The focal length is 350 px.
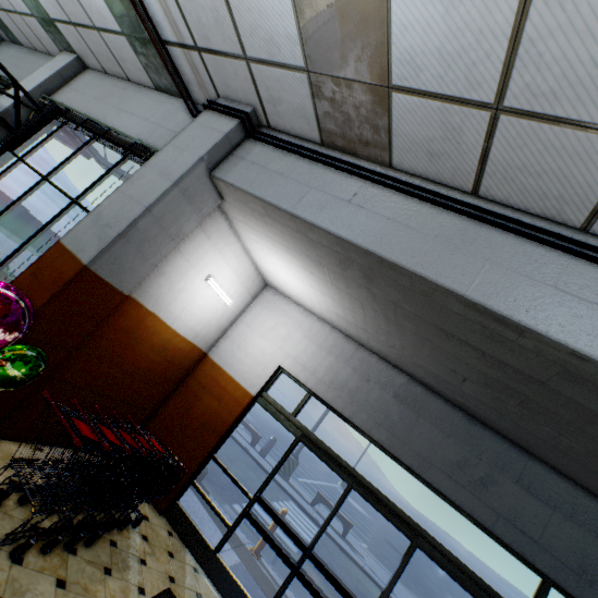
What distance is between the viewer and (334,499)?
22947 millimetres

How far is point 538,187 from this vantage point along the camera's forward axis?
2791 millimetres

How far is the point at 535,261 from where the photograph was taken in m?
2.82

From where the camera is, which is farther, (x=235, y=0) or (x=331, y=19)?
(x=235, y=0)

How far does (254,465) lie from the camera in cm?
1394

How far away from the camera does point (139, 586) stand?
3898mm

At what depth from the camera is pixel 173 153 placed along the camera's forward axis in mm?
4274

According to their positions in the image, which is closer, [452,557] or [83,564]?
[83,564]

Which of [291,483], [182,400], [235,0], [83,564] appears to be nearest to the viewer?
[235,0]

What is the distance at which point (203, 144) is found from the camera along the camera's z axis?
422 cm

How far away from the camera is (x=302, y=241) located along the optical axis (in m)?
4.06

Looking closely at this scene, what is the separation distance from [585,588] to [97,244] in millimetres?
6627

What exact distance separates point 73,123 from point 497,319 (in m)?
7.34

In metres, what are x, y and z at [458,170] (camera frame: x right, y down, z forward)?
(1.43, -1.16, 3.14)

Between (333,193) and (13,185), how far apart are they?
43.1 m

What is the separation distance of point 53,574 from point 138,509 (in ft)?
5.09

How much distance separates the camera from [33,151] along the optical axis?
19.6 ft

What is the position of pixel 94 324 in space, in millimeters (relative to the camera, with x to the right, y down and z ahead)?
(-2448, 292, 4103)

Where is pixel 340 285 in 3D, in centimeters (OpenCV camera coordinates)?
(51, -17, 440)

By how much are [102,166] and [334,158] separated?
642cm

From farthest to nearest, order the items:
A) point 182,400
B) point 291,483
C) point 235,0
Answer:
1. point 291,483
2. point 182,400
3. point 235,0

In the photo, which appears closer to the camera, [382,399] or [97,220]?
[97,220]

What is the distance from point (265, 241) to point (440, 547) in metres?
4.58
